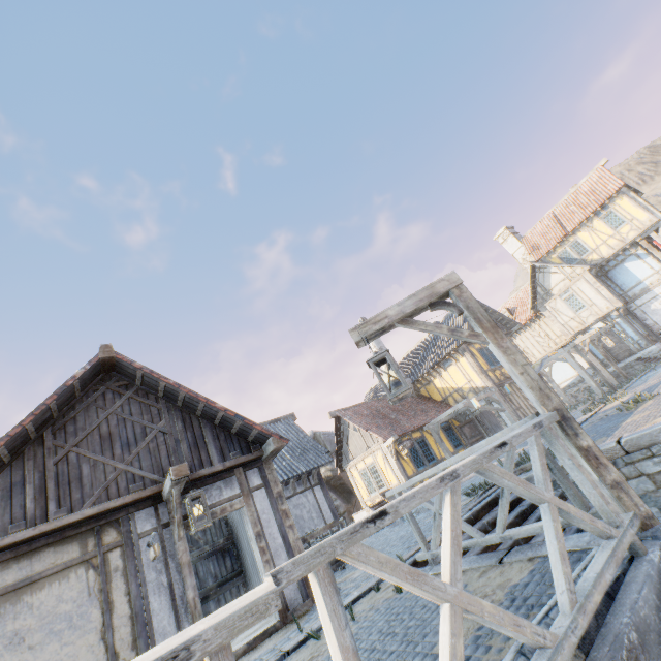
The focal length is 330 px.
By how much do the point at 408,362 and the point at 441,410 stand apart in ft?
20.0

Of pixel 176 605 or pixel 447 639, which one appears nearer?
pixel 447 639

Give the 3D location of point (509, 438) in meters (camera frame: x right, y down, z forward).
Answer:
(1.43, 0.86, 2.63)

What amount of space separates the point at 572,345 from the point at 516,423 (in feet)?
57.9

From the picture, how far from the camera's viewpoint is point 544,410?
10.9 feet

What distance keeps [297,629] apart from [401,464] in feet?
38.2

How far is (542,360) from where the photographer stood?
18.8 meters

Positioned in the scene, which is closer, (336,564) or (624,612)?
(624,612)

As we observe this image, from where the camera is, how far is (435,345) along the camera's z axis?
2241 centimetres

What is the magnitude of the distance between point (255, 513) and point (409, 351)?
21.2 meters

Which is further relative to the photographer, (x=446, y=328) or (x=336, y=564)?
(x=336, y=564)

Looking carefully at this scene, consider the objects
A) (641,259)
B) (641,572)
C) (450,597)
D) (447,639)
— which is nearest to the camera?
(447,639)

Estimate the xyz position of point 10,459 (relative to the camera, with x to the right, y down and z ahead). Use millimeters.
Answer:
(-5425, 2182, 5609)

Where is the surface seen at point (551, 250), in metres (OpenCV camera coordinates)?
(16.49, -5.99, 24.72)

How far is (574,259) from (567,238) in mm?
1687

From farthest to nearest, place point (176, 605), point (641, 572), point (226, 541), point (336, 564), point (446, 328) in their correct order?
point (226, 541)
point (336, 564)
point (176, 605)
point (446, 328)
point (641, 572)

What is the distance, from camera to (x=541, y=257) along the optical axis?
82.8 ft

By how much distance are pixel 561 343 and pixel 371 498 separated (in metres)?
19.6

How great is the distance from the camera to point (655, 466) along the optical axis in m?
6.19

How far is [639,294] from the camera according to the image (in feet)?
71.4

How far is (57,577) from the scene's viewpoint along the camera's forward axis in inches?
206

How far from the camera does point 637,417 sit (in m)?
7.82

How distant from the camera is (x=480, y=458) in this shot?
2.36 metres
